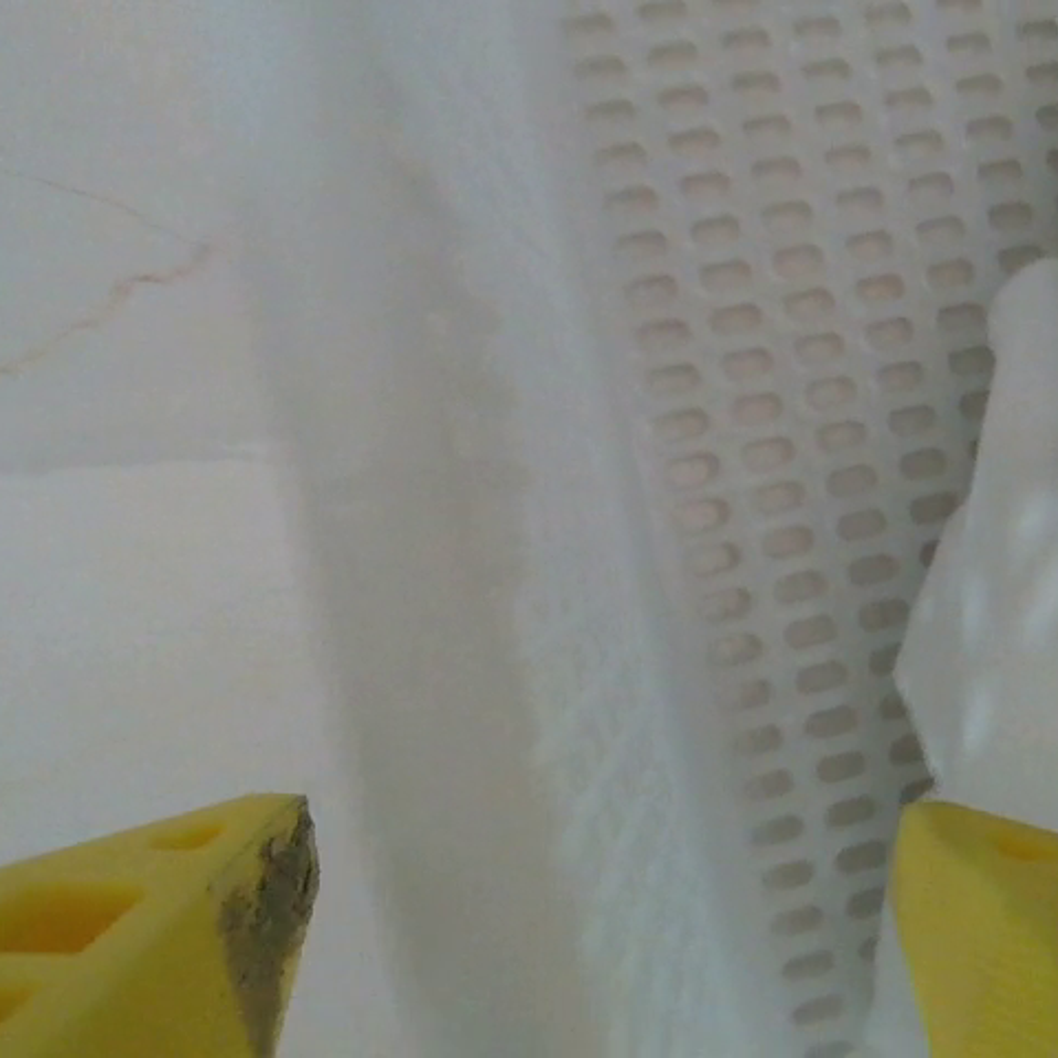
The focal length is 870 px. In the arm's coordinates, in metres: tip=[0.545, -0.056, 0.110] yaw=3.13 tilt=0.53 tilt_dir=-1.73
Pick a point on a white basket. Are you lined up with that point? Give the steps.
White basket: at (774, 441)
Where the gripper would land: (568, 715)
Gap right in the picture ≈ 0.043 m
Gap up in the picture ≈ 0.058 m
Picture right, in the arm's axes = (cos(yaw), sin(yaw)) = (cos(3.13), sin(3.13)) = (-1.000, 0.012)
Picture up, in the arm's axes = (-sin(yaw), cos(yaw)) = (-0.012, -1.000)
Move = gap right · picture right + gap up · picture up = 0.043 · (-1.000, 0.012) + 0.058 · (-0.012, -1.000) = (-0.044, -0.057) m
Goal = tip + move = (0.545, -0.056) + (-0.044, -0.057) = (0.501, -0.113) m
Distance to move = √((-0.044)² + (-0.057)²) = 0.072 m
Lined up (within 0.02 m)? 0.072 ≥ 0.02, so no
